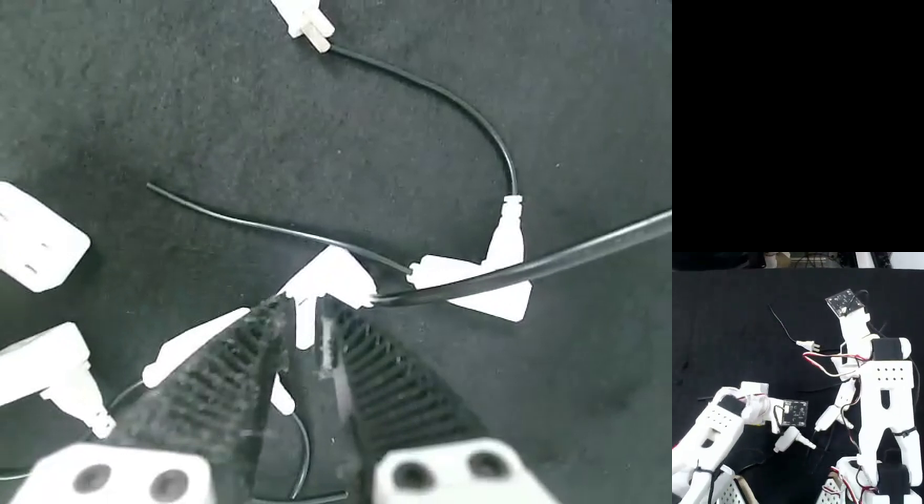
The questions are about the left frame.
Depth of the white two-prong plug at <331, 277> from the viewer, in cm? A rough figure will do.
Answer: 23 centimeters
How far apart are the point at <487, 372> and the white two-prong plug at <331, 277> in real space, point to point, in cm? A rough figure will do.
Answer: 10 centimeters
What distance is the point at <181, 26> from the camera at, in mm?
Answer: 218 millimeters
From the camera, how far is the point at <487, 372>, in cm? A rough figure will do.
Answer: 26 centimeters
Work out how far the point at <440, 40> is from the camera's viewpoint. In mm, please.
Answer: 230 millimeters
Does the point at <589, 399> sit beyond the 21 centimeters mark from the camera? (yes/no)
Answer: yes
